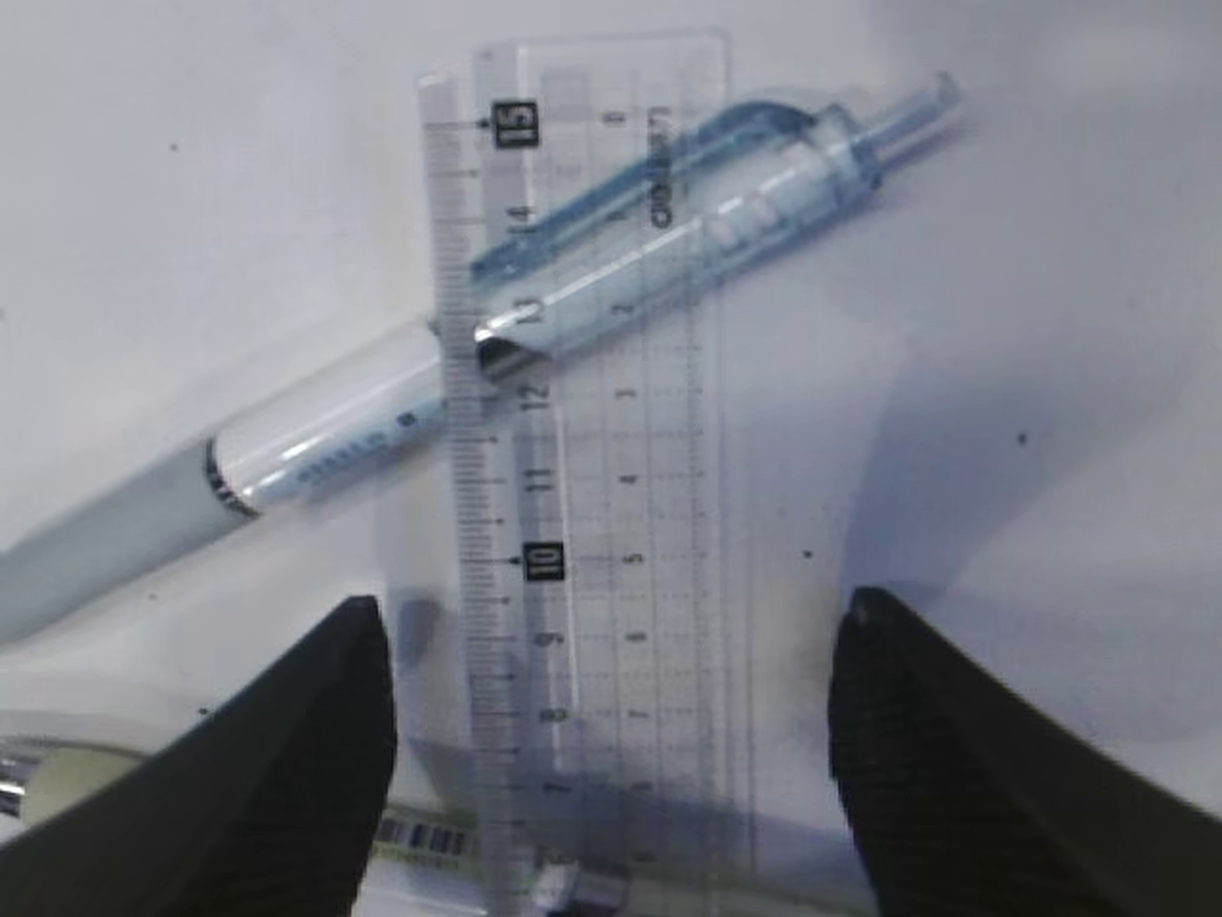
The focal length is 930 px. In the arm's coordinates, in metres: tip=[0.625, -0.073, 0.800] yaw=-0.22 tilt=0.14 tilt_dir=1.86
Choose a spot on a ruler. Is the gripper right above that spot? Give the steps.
Ruler: at (604, 639)
Going straight down, the gripper lands at: (606, 609)
Offset right in the image ≈ 0.000 m
Offset up in the image ≈ -0.004 m
Image right, in the arm's axes = (cos(yaw), sin(yaw)) = (cos(-0.22), sin(-0.22)) = (0.976, -0.218)
Image up, in the arm's axes = (-sin(yaw), cos(yaw)) = (0.218, 0.976)
Move = offset right × image right + offset up × image up = 0.000 × (0.976, -0.218) + (-0.004) × (0.218, 0.976) = (-0.001, -0.004) m
Goal = tip + move = (0.625, -0.073) + (-0.001, -0.004) = (0.624, -0.077) m
Length of the move = √((-0.001)² + (-0.004)²) = 0.004 m
Lined up (within 0.02 m)? 0.004 < 0.02, so yes
